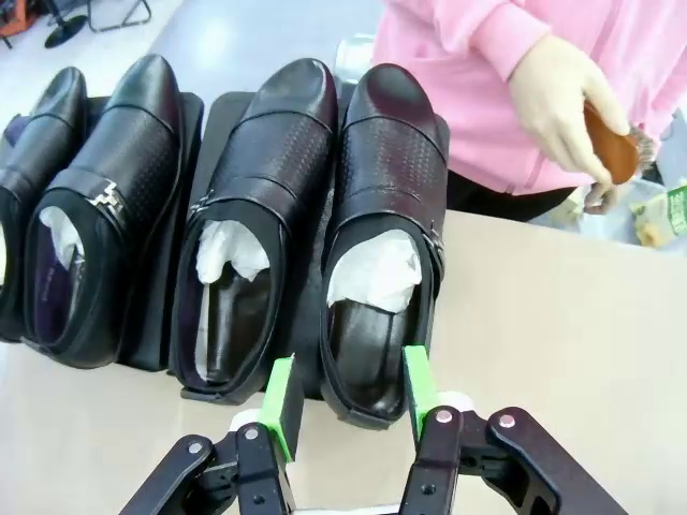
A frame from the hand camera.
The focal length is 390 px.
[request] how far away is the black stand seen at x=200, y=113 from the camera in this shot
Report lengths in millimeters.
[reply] 319 millimeters.
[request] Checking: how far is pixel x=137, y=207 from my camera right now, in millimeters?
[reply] 258 millimeters.
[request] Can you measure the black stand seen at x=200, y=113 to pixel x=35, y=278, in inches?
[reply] 7.9 inches.
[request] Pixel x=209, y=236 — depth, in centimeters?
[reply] 23.3 centimeters.
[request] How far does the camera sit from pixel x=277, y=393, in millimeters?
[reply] 116 millimeters.
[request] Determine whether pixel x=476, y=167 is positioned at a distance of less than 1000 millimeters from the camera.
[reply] Yes.
